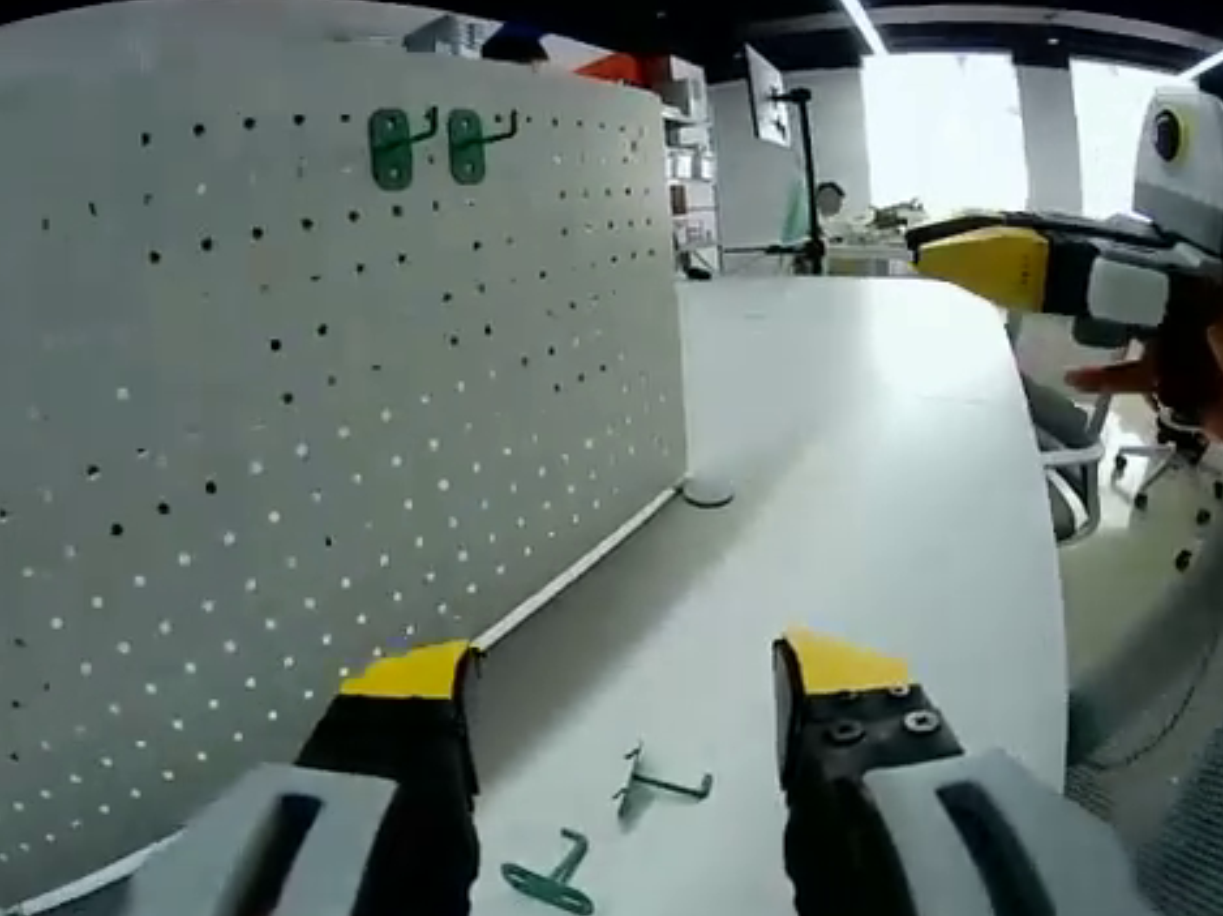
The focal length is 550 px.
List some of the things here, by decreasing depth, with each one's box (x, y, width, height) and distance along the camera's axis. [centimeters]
1. gray mesh chair: [1007, 313, 122, 232], 87.7 cm
2. green metal hook: [449, 110, 70, 75], 28.4 cm
3. green metal hook: [368, 107, 73, 84], 24.4 cm

